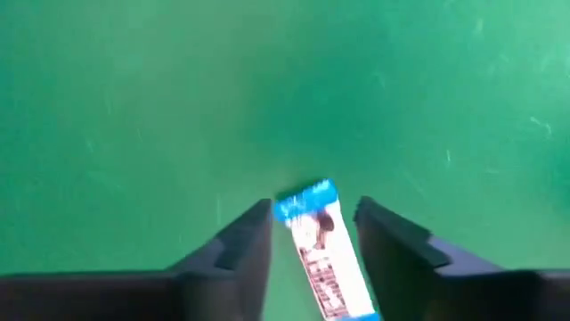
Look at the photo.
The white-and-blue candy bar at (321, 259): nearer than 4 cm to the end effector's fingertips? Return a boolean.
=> false
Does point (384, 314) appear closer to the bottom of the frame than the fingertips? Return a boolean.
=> true
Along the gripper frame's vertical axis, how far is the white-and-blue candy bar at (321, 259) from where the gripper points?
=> down: 5.3 cm
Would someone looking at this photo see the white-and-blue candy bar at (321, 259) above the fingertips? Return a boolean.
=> false
